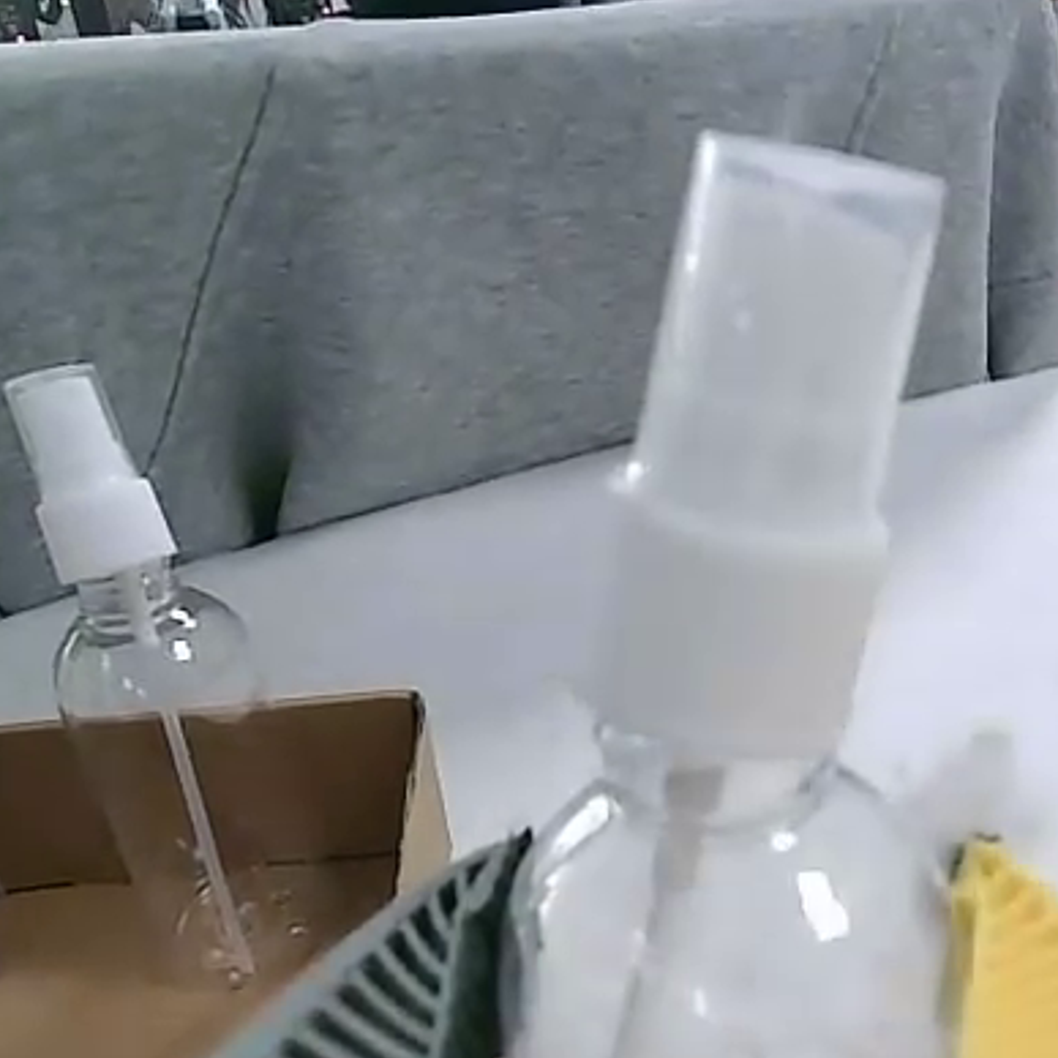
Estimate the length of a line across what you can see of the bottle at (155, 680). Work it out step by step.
True span ≈ 14.6 cm
Opposite edges: (58, 369), (248, 978)
Span in the image = √((248 - 58)² + (978 - 369)²) = 638 px
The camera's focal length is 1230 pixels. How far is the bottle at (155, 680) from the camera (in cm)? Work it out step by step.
Depth = focal length · true span / span in the image = 1230 · 14.6 / 638 = 28.1 cm
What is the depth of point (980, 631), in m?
0.416
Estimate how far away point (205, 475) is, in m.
0.462
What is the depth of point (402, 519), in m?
0.511
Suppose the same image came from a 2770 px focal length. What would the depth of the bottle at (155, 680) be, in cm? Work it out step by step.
Depth = focal length · true span / span in the image = 2770 · 14.6 / 638 = 63.4 cm
